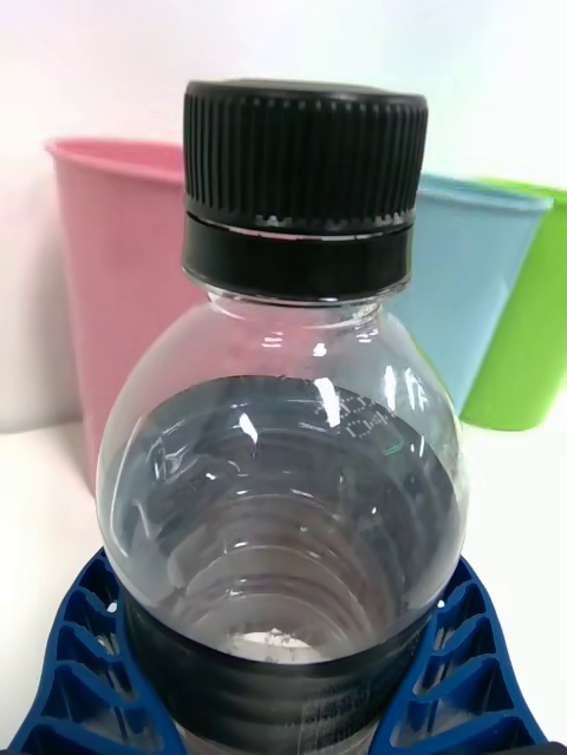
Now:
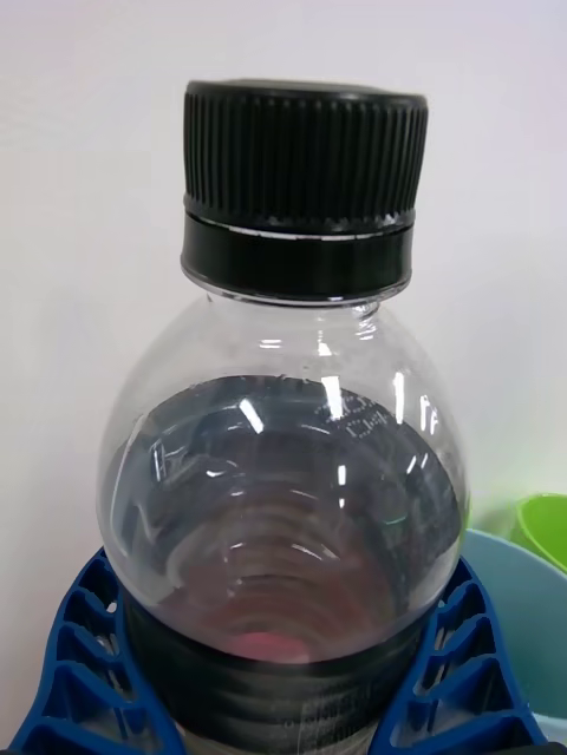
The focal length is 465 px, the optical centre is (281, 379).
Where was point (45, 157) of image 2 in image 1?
out of view
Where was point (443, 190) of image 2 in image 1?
out of view
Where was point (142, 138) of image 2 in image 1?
out of view
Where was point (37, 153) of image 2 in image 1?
out of view
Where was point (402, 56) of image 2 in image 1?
out of view
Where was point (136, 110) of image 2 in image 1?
out of view
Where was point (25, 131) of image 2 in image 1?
out of view
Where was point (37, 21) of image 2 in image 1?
out of view
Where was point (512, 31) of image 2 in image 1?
out of view
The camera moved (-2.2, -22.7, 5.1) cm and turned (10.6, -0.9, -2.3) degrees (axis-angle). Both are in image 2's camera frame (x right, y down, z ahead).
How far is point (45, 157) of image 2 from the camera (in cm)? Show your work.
In image 1: out of view, so can't triangulate
Depth ≈ 23.4 cm
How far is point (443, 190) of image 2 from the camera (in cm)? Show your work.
In image 1: out of view, so can't triangulate
Depth ≈ 30.8 cm
